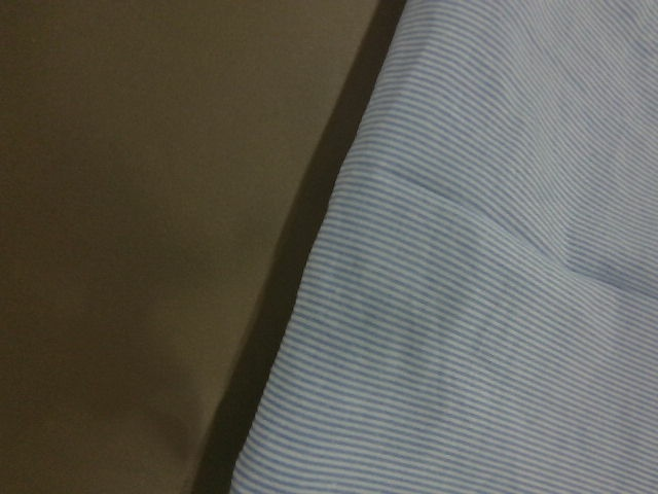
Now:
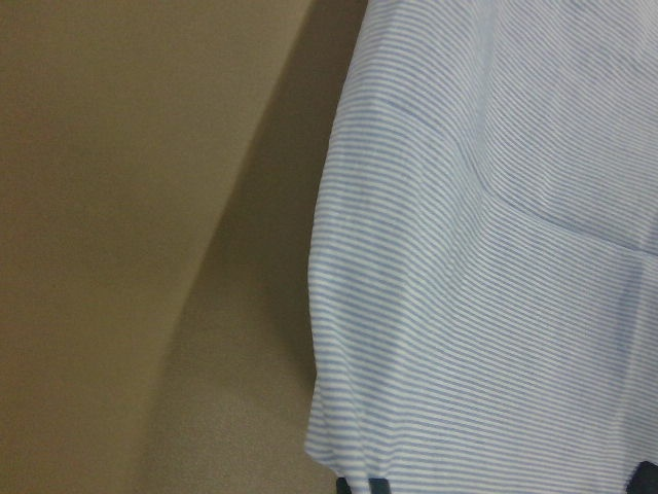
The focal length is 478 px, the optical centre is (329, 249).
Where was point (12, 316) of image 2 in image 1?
out of view
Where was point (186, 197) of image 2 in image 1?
[205, 279]
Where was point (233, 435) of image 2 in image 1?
out of view
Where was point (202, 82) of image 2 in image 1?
[226, 139]
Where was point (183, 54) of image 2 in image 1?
[204, 105]
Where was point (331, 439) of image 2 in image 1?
out of view
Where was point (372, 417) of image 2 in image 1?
out of view
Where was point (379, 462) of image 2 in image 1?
out of view
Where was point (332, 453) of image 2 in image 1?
out of view
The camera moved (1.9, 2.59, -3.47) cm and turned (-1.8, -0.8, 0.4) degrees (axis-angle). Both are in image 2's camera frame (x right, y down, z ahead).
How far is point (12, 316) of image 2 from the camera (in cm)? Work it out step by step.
In image 1: out of view, so can't triangulate
Depth by eye ≈ 17.1 cm
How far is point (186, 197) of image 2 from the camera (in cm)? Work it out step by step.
In image 1: (205, 279)
Lens distortion: small
Without the rotation = (205, 279) rotated by (1.8, 0.8, -0.4) degrees = (212, 265)
Disparity in y = 265 − 197 = 68 px
Pixels from centre = 265 − 249 = 16 px
Depth = (focal length × move down − pixels from centre × move ahead) / disparity = (478 × 2.59 − 16 × (-3.47)) / 68 = (1238.02 − (-55.52)) / 68 = 1293.54 / 68 = 19.0 cm
